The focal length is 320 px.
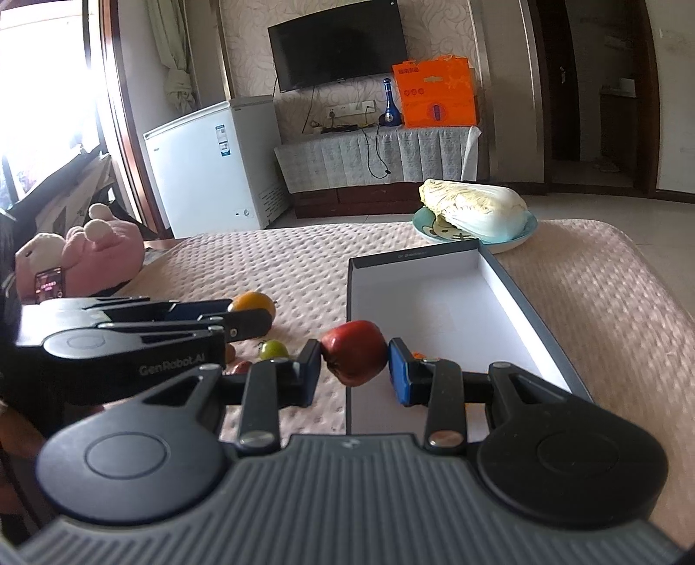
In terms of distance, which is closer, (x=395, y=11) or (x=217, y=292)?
(x=217, y=292)

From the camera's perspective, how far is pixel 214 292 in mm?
484

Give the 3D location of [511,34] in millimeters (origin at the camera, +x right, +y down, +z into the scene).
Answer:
(1017, -1487, 1467)

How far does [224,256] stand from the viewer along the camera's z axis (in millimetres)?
603

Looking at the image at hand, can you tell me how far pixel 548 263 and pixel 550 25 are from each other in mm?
3380

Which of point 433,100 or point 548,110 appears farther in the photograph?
point 548,110

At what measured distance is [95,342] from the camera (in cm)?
10.1

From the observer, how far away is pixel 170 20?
68.35 inches

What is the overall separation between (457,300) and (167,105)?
278.1cm

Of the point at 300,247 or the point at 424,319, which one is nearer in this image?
the point at 424,319

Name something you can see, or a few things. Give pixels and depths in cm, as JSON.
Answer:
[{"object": "green tomato", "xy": [274, 349], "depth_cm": 31.4}, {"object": "red apple", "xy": [354, 359], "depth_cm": 13.6}, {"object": "blue plate", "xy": [513, 244], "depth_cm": 41.6}, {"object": "pink plush toy", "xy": [91, 257], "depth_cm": 48.7}]

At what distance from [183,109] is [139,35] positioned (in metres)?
0.825

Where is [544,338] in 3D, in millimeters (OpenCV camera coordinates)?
(167, 62, 240)

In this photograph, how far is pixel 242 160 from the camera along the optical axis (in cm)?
177.5

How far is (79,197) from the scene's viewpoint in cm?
96.0

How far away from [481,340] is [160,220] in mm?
2560

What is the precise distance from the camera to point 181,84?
6.870 feet

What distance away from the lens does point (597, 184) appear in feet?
6.404
